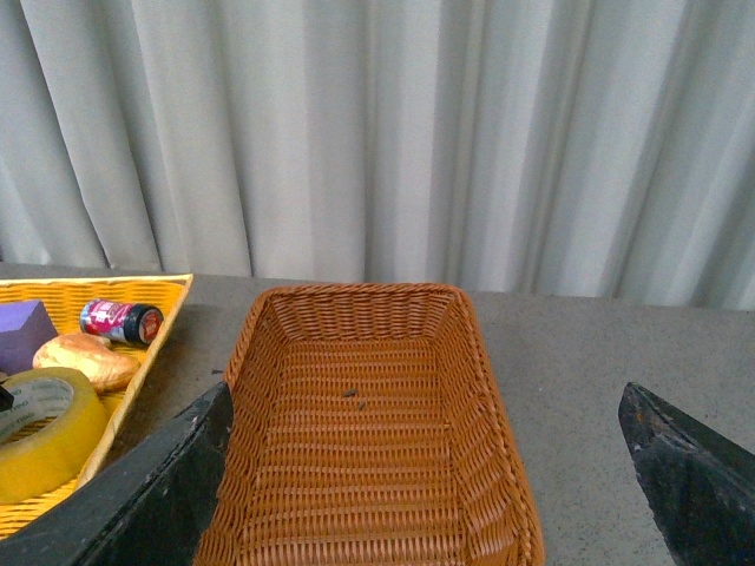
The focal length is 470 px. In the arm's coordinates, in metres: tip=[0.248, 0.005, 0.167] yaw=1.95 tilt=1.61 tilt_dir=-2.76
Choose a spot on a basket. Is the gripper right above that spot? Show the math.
Basket: pixel (373, 454)
Going straight down, the gripper lands: below the image
Error right in the image ≈ -0.018 m
Error up in the image ≈ 0.219 m
Image right, in the arm's axes = (cos(yaw), sin(yaw)) = (cos(1.95), sin(1.95)) = (-0.370, 0.929)
Image up, in the arm's axes = (-sin(yaw), cos(yaw)) = (-0.929, -0.370)
Move = error right × image right + error up × image up = -0.018 × (-0.370, 0.929) + 0.219 × (-0.929, -0.370) = (-0.197, -0.098) m
Target = tip + move = (0.248, 0.005) + (-0.197, -0.098) = (0.051, -0.093) m
Length of the move = √((-0.197)² + (-0.098)²) = 0.220 m
Lined up (within 0.02 m)? 0.220 ≥ 0.02, so no
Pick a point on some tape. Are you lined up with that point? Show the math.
Tape: pixel (38, 462)
Going straight down, the gripper lands: below the image
Error right in the image ≈ -0.280 m
Error up in the image ≈ 0.179 m
Image right, in the arm's axes = (cos(yaw), sin(yaw)) = (cos(1.95), sin(1.95)) = (-0.370, 0.929)
Image up, in the arm's axes = (-sin(yaw), cos(yaw)) = (-0.929, -0.370)
Move = error right × image right + error up × image up = -0.280 × (-0.370, 0.929) + 0.179 × (-0.929, -0.370) = (-0.063, -0.326) m
Target = tip + move = (0.248, 0.005) + (-0.063, -0.326) = (0.185, -0.321) m
Length of the move = √((-0.063)² + (-0.326)²) = 0.332 m
Lined up (within 0.02 m)? 0.332 ≥ 0.02, so no
